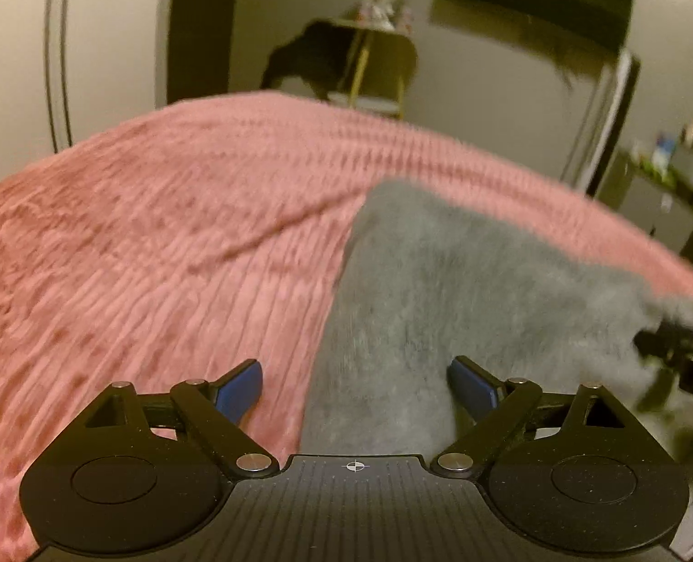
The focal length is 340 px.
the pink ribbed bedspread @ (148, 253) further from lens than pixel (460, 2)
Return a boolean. false
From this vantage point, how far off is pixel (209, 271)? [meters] 0.234 meters
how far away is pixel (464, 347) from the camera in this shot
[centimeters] 16.2 centimeters
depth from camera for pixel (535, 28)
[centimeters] 123.1 centimeters
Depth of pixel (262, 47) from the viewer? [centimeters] 204.4 centimeters
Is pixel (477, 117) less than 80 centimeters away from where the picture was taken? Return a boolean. false
